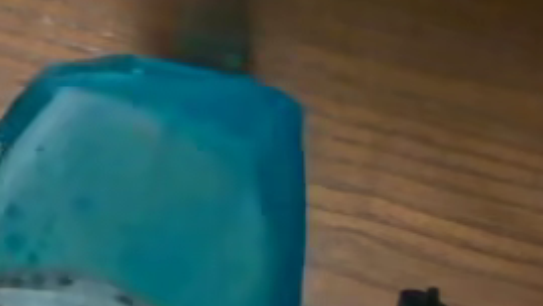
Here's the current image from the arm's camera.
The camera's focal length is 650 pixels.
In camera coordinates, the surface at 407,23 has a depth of 193 mm.
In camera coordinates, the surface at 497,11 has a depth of 196 mm.
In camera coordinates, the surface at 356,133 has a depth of 194 mm.
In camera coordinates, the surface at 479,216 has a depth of 201 mm.
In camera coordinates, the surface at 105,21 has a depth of 181 mm.
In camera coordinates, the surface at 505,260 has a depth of 203 mm.
